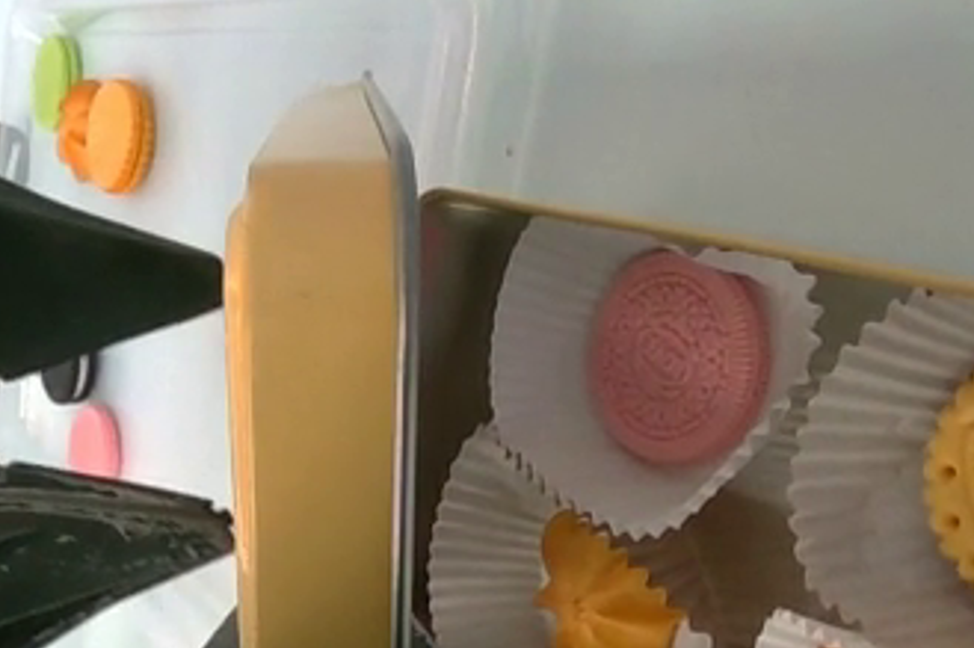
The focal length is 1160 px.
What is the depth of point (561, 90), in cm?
28.6
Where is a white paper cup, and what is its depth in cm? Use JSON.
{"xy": [566, 264], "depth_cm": 25.8}
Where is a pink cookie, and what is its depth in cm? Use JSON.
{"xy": [679, 338], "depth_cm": 24.5}
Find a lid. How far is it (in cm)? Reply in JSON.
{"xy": [324, 229], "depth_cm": 8.2}
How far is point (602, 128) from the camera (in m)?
0.28
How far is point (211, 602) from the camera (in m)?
0.45
